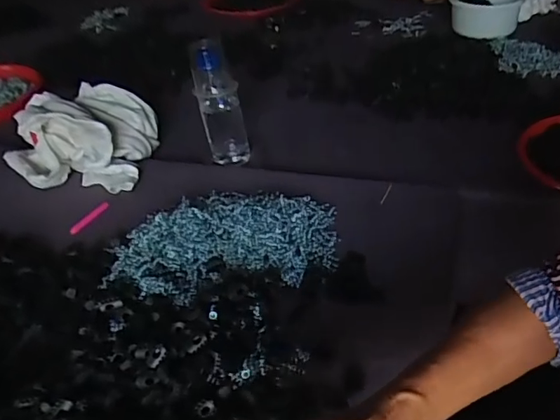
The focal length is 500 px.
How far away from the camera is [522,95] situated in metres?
0.897

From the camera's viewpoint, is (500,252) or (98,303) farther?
(500,252)

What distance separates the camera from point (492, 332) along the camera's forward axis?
0.354m

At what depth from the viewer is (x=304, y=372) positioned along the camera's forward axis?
1.571ft

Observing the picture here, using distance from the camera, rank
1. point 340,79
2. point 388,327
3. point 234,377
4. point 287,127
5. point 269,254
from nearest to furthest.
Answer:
point 234,377 < point 388,327 < point 269,254 < point 287,127 < point 340,79

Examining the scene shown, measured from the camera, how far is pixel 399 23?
1221 millimetres

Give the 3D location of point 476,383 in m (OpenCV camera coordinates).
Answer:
(0.148, 0.131, 0.354)

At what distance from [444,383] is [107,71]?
105.1cm

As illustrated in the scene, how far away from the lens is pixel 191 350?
481mm

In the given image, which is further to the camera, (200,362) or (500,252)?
(500,252)

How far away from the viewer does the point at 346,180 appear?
0.726 meters

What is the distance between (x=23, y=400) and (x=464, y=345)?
0.379m

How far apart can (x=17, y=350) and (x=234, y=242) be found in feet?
0.798

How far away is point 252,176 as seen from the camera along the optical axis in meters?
0.764

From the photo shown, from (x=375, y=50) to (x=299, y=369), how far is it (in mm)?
873

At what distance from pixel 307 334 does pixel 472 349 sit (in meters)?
0.202

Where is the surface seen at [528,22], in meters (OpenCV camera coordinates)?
(0.597, -0.451, 1.158)

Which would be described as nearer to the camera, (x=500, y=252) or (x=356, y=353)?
(x=356, y=353)

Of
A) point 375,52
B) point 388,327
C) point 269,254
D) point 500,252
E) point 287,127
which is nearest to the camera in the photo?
point 388,327

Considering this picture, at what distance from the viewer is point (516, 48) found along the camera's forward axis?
39.89 inches

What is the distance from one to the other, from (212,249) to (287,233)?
0.301 feet

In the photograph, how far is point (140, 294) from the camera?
1.846 ft

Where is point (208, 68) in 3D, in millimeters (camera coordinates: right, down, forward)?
(-92, -193, 730)
